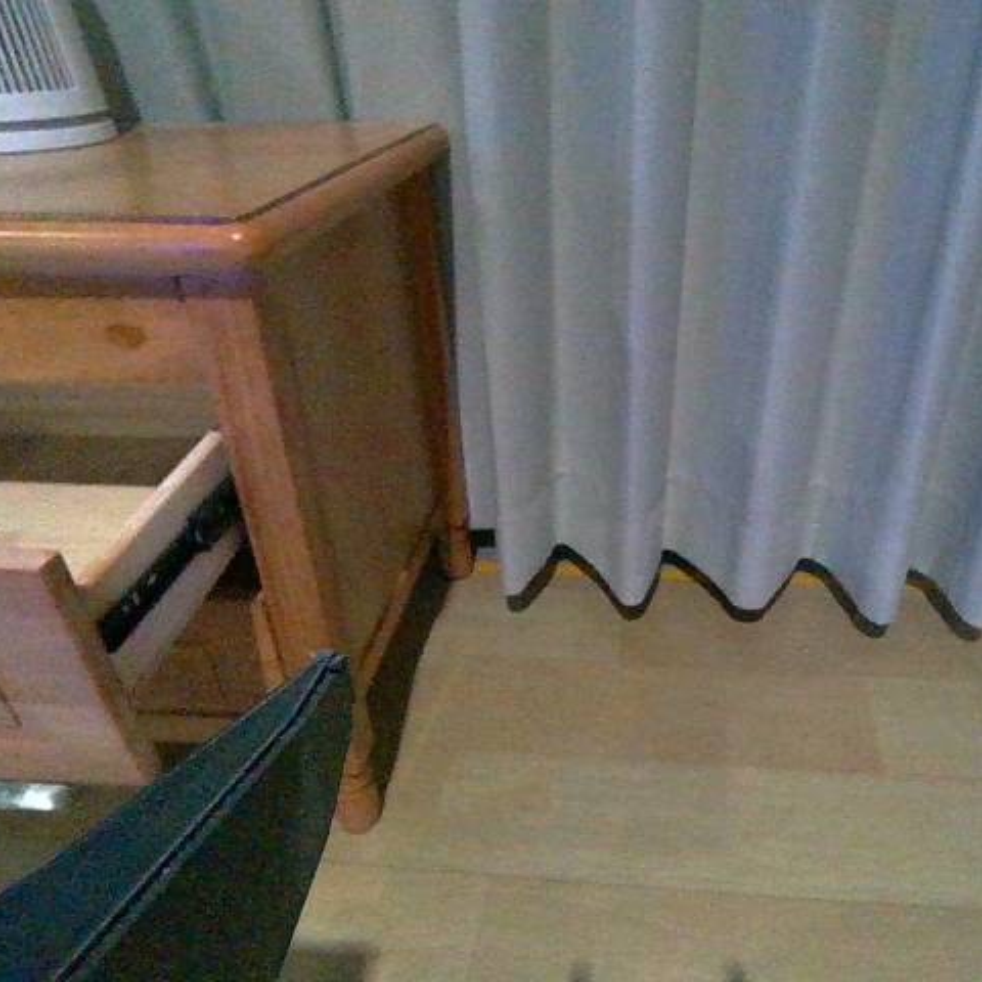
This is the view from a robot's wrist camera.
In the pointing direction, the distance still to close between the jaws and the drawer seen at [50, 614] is 193mm.
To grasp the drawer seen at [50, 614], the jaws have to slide left.
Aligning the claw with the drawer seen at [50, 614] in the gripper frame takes 245mm left and 141mm down.
